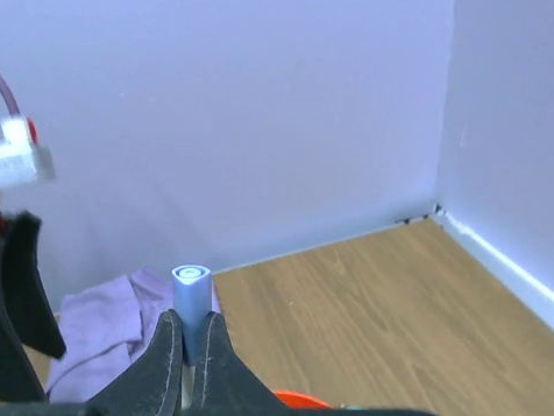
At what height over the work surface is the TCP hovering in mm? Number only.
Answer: 286
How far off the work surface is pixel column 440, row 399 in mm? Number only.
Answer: 0
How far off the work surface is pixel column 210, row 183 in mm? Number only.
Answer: 111
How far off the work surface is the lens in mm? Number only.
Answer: 388
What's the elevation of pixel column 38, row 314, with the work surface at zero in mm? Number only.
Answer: 155
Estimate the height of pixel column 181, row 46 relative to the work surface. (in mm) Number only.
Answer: 284
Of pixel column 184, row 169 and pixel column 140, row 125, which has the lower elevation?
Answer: pixel column 184, row 169
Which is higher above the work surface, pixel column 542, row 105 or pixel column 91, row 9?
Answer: pixel column 91, row 9
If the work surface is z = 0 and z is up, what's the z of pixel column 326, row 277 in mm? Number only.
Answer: 0
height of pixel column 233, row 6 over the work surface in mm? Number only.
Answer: 312
